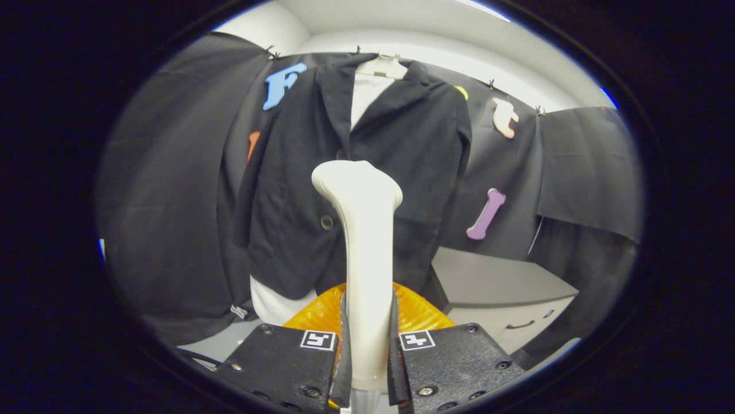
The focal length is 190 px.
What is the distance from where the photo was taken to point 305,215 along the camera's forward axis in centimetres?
30.7

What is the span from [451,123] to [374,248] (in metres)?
0.326

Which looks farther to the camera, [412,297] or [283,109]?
[283,109]

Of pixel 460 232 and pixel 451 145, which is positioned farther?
pixel 460 232

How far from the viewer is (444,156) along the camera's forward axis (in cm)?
30.8

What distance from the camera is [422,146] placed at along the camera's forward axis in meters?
0.302

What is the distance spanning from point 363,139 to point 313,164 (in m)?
0.100

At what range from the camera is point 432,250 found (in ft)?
1.062

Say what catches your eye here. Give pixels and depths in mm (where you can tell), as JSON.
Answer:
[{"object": "jacket", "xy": [402, 149], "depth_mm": 301}, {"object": "garment steamer", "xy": [364, 241], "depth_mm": 121}, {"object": "cabinet", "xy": [505, 299], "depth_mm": 250}, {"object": "shirt", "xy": [363, 98], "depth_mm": 295}, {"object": "hanger", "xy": [383, 66]}]

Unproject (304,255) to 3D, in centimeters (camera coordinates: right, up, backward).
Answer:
(-12.4, -9.5, -31.0)

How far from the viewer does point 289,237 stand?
0.310 meters

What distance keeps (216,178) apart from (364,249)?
3.188 feet

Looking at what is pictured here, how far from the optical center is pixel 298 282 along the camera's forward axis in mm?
314

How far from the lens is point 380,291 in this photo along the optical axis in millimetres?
105

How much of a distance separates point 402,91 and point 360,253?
0.342 metres

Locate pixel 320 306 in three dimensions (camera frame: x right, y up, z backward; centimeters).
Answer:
(-3.2, -6.7, -9.5)

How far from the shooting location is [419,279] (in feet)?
1.036

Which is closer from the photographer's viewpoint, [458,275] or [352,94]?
[352,94]
